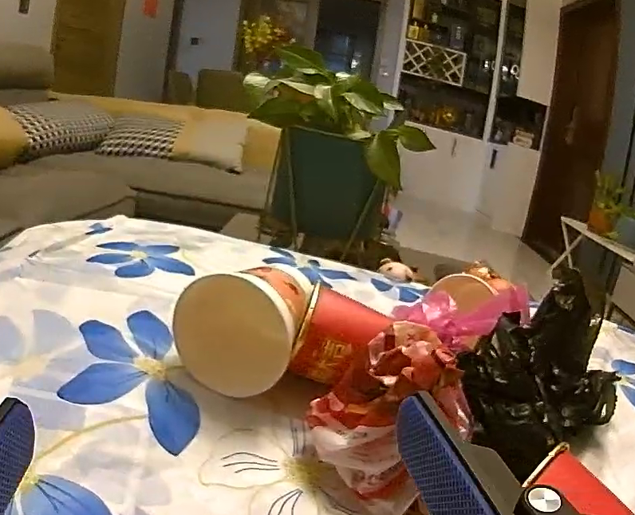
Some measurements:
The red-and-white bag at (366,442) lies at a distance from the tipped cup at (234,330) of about 4 inches.
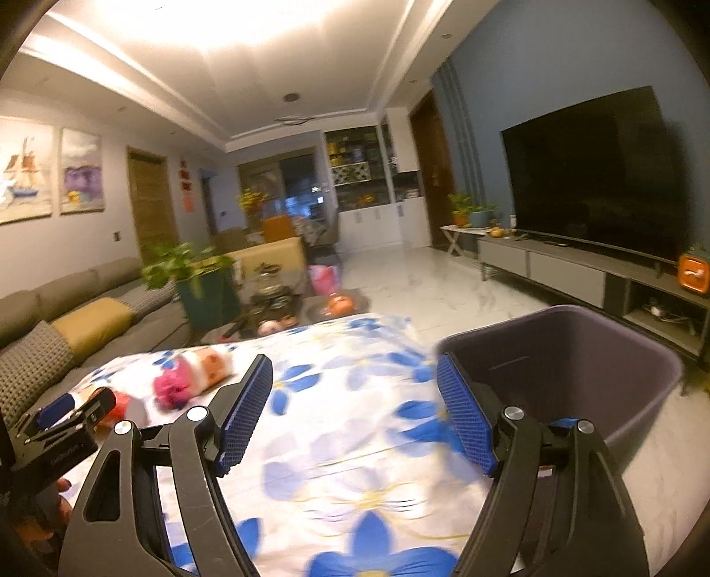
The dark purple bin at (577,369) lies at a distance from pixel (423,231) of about 173 inches.
